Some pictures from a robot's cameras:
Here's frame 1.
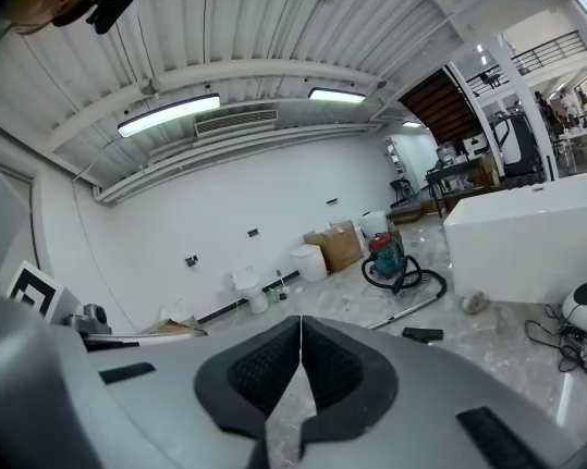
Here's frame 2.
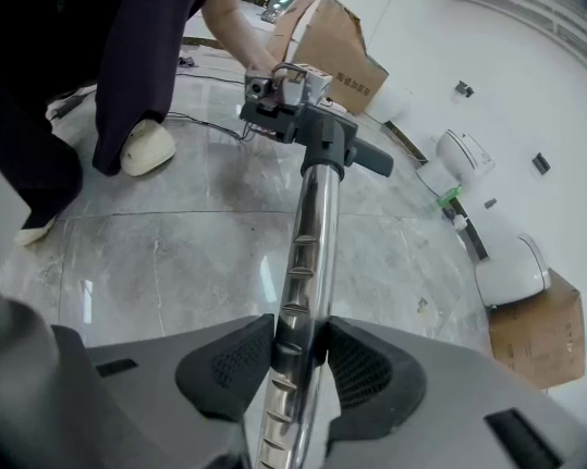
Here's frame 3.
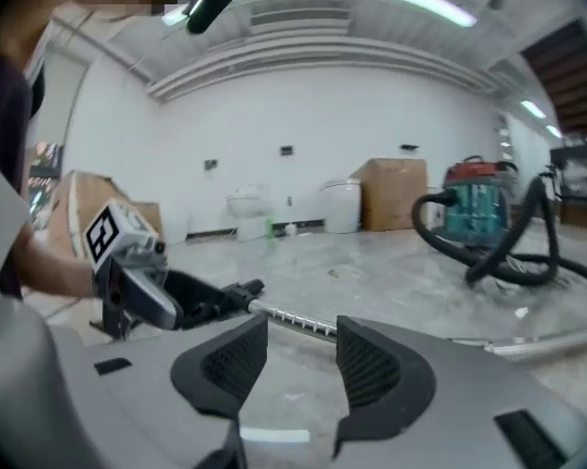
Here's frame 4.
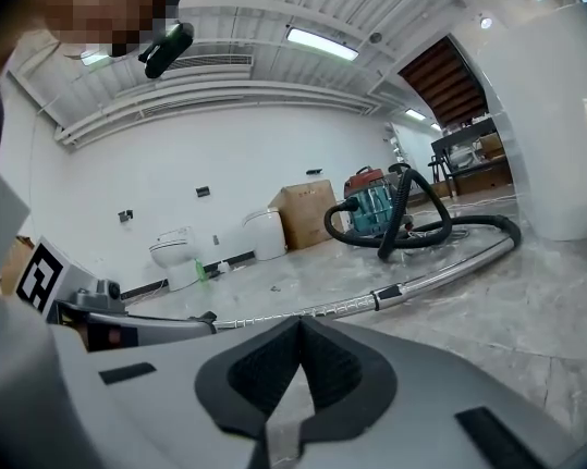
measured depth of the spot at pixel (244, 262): 2.02 metres.
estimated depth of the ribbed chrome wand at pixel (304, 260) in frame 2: 0.11 metres.
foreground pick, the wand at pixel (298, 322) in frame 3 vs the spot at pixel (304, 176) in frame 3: The wand at pixel (298, 322) in frame 3.
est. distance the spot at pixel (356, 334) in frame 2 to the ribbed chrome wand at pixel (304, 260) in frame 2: 0.06 metres.
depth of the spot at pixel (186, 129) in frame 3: 2.13 metres.
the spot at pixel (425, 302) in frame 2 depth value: 0.37 metres.
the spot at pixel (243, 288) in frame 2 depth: 0.23 metres.
